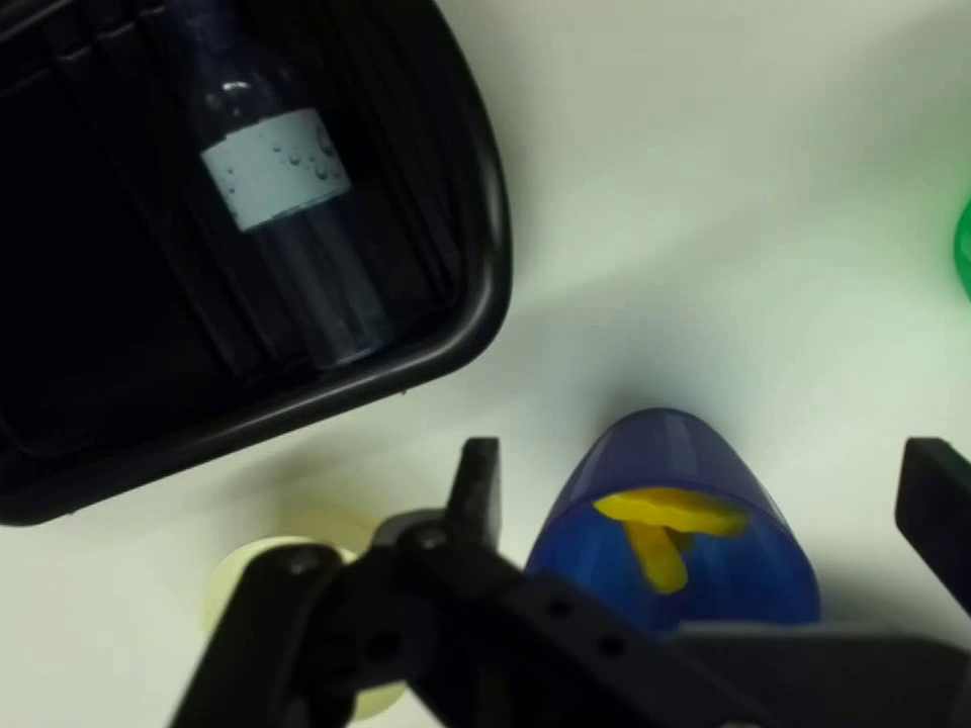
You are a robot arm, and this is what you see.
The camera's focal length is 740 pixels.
### How wide does the white label at (278, 166) measure (millimetres)? Roughly is fine.
Something like 36 mm.

### Guess how far the bottle at (318, 273) is from the lens. [millimetres] Roughly is fine.
I'd say 230 mm.

### Depth comparison between the black tray at (35, 283) and the white label at (278, 166): which is farther?
The black tray is deeper.

